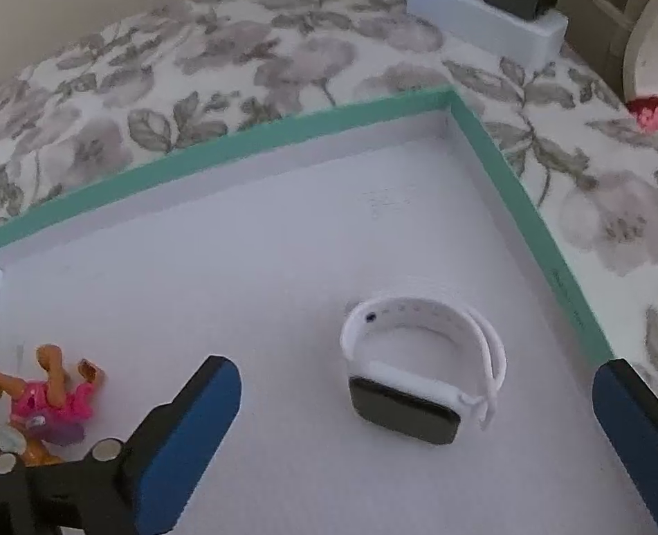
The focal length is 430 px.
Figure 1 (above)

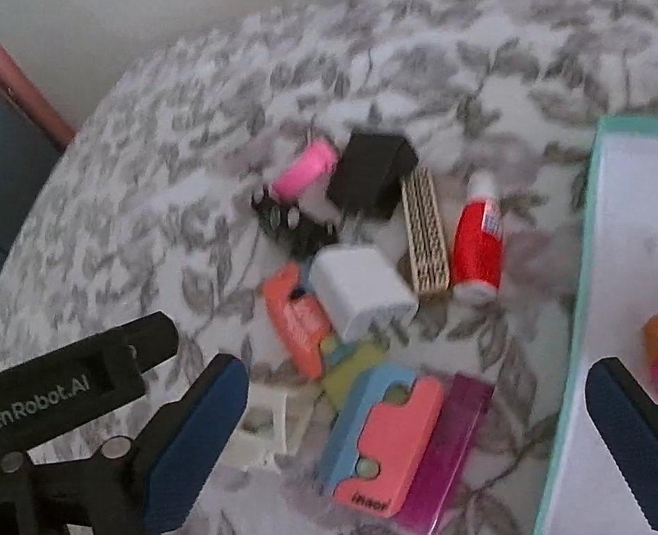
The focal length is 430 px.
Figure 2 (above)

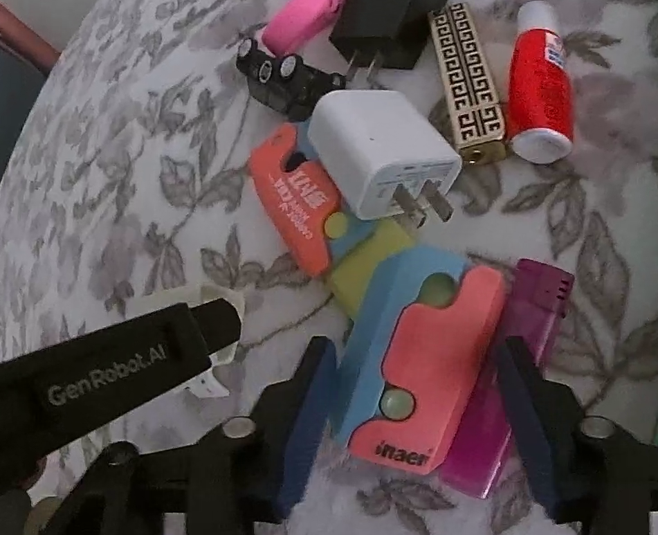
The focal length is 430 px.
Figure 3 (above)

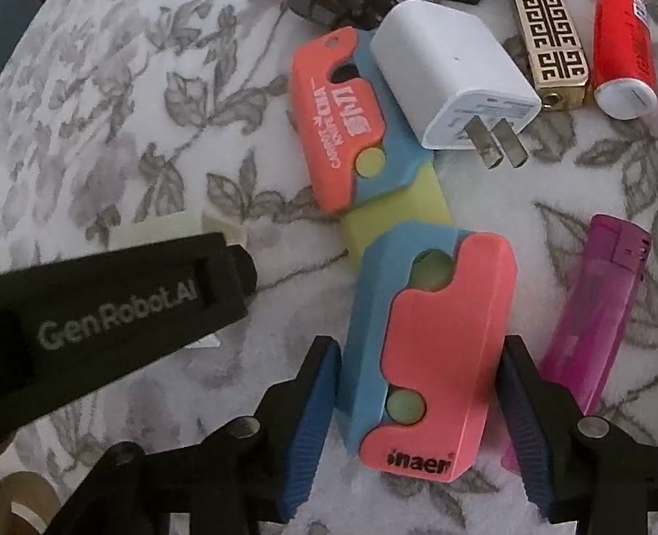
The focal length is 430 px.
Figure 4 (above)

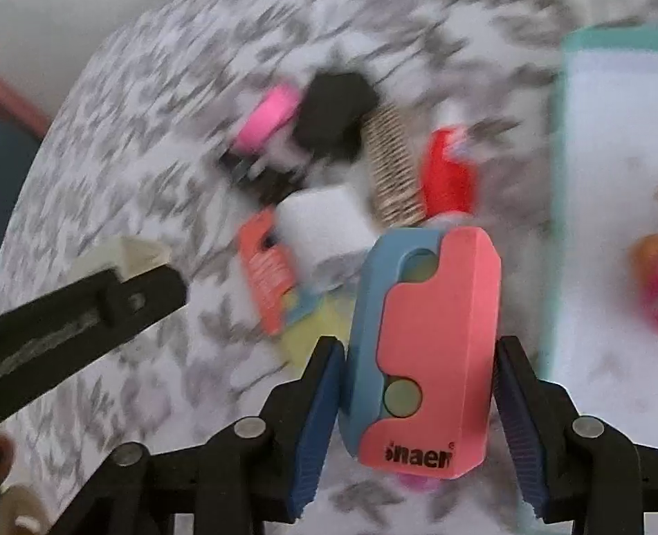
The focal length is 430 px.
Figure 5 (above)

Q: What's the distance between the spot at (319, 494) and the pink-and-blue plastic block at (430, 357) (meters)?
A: The distance is about 0.132 meters.
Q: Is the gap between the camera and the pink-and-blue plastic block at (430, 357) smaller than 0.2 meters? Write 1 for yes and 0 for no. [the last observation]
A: 1
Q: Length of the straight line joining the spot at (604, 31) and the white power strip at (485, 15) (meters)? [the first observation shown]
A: Just about 0.153 meters.
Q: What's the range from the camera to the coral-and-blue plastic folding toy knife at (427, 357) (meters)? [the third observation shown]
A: About 0.123 meters from the camera.
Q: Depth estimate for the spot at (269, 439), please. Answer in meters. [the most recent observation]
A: It's roughly 0.080 meters from the lens.
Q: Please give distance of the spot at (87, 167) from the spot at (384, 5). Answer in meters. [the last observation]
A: roughly 0.411 meters
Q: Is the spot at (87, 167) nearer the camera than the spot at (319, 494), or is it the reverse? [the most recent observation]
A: It looks like the spot at (319, 494) is nearer.
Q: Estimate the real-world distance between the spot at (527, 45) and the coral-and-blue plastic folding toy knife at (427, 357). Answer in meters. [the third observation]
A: Estimated: 0.119 meters.
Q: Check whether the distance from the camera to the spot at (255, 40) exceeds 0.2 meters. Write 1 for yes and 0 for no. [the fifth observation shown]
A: 1
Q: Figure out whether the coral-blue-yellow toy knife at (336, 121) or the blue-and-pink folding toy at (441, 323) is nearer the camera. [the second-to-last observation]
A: The blue-and-pink folding toy is nearer.
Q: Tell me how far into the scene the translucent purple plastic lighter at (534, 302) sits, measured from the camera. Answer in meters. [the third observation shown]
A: About 0.122 meters from the camera.
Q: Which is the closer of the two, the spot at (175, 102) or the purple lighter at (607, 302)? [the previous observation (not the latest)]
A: The purple lighter at (607, 302), it seems.
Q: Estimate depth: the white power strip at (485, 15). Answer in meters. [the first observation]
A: About 0.230 meters.
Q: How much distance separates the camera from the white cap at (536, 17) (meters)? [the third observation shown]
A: Close to 0.136 meters.
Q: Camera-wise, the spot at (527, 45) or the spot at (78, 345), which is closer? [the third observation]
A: Should be the spot at (78, 345).
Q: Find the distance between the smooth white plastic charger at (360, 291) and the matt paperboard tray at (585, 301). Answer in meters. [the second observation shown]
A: Just about 0.104 meters.
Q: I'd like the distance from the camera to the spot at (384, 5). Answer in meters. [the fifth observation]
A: I'd estimate 0.283 meters.
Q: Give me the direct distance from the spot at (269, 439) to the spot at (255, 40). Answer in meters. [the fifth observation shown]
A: 0.377 meters or so.
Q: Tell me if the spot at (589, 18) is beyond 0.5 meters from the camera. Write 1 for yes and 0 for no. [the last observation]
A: 0
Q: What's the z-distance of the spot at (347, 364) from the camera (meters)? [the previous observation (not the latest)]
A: The camera is 0.113 meters from the spot at (347, 364).
